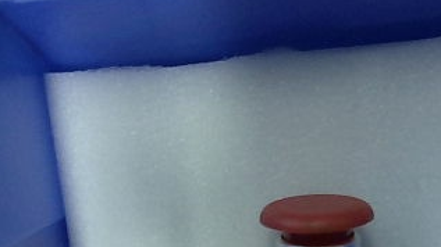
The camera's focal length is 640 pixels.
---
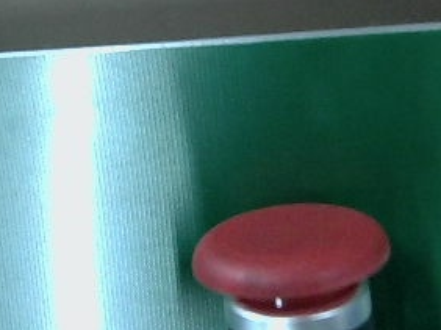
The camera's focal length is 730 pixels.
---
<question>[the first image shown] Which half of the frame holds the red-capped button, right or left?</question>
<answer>right</answer>
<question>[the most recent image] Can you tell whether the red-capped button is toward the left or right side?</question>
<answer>right</answer>
